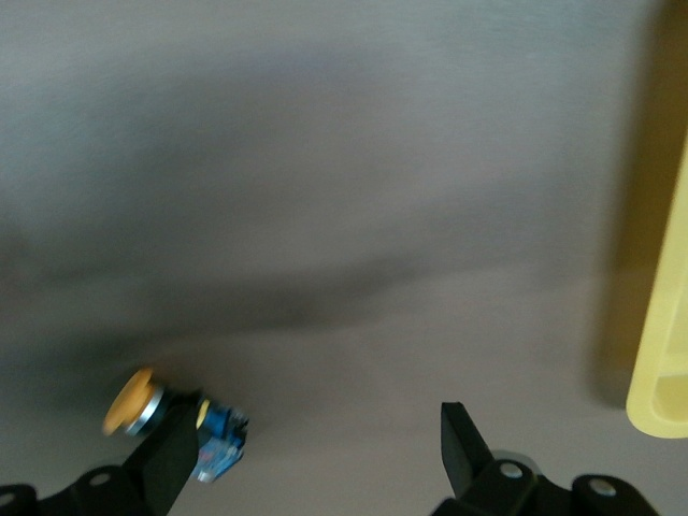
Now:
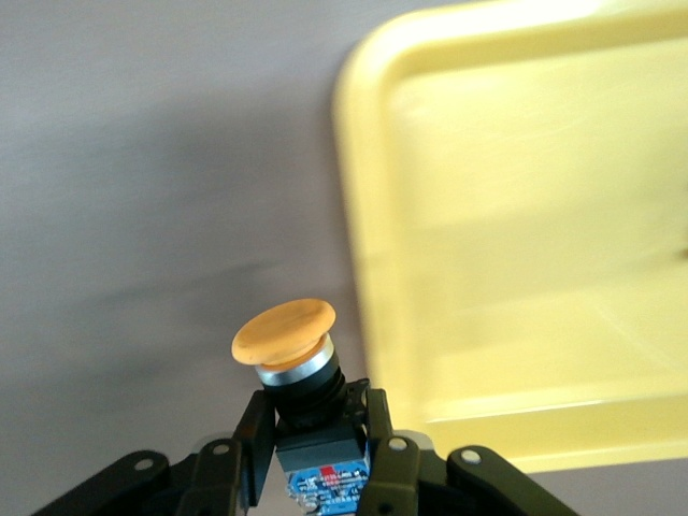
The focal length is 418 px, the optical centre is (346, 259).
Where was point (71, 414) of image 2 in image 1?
[284, 372]
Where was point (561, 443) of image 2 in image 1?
out of view
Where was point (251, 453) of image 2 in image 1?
on the gripper
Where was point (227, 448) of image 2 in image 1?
on the gripper
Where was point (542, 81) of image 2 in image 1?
out of view
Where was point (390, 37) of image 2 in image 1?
out of view
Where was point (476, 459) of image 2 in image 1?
on the gripper
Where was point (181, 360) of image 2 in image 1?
[415, 315]
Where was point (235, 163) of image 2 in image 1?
[534, 93]
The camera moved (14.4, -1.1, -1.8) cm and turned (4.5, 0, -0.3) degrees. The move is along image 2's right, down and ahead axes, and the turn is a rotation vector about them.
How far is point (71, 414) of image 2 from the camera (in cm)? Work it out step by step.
Same point in image 1: (284, 372)
Lens distortion: small
Corrected for the turn = (284, 372) rotated by (-4.5, 0, 0.3) degrees = (282, 408)
Disparity in x = 282 - 71 = 211 px
Pixels from centre = 282 - 346 = -64 px
Depth = (focal length · move right - pixels from centre · move ahead) / disparity = (418 · 14.4 - (-64) · (-1.8)) / 211 = (6019.2 - 115.2) / 211 = 5904 / 211 = 28.0 cm
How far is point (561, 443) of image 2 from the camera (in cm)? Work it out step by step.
Same point in image 1: out of view, so can't triangulate
Estimated depth ≈ 26.0 cm
